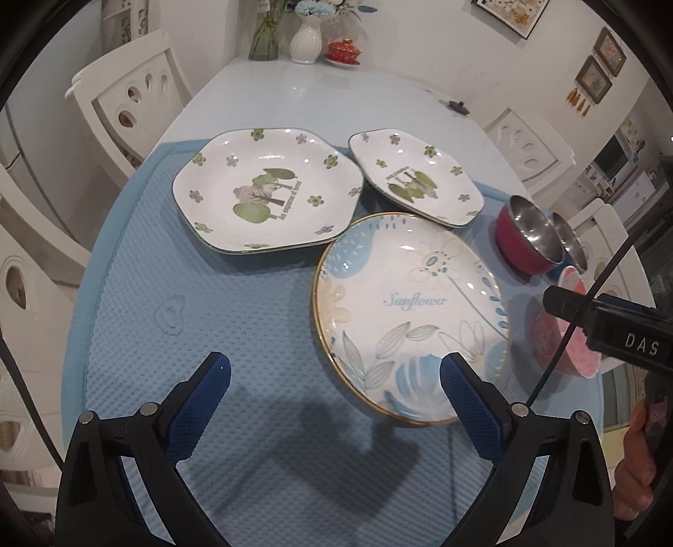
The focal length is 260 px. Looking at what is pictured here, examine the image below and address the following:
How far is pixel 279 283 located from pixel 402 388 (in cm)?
13.3

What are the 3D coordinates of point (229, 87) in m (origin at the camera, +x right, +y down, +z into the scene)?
(-0.219, -0.409, 0.401)

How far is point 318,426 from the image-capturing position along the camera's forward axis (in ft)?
0.554

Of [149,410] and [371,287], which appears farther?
[371,287]

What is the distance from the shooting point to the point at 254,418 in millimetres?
162

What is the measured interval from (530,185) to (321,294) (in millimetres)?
719

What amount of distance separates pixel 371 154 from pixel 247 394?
1.029 ft

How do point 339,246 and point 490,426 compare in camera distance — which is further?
point 339,246

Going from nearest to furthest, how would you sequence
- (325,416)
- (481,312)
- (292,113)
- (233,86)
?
(325,416) → (481,312) → (292,113) → (233,86)

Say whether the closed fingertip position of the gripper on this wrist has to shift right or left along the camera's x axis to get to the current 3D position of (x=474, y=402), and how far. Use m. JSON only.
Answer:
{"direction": "right", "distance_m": 0.051}

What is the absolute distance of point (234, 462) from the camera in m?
0.142

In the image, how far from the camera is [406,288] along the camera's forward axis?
238mm

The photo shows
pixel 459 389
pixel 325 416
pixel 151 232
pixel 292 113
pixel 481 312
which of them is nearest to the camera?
pixel 459 389

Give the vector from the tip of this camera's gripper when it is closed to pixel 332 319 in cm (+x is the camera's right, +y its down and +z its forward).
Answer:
(-0.1, -0.4, 6.7)

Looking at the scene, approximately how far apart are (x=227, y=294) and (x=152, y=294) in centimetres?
7.0

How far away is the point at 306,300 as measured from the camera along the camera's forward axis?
21.3 centimetres

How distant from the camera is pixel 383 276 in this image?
0.238m

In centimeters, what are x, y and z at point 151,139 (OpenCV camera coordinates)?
(-34.3, -26.5, 34.1)

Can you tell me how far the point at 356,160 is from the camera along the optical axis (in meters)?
0.270

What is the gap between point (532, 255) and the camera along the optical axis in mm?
249

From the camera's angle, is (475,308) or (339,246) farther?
(475,308)

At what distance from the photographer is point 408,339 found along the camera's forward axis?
0.701 feet

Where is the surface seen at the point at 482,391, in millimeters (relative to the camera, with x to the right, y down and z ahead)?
(53, 39, 74)

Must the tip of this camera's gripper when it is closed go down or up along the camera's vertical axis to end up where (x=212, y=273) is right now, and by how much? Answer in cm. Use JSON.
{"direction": "up", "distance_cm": 4.0}

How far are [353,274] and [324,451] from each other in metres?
0.150

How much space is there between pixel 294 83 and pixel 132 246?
0.497m

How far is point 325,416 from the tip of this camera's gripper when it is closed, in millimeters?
80
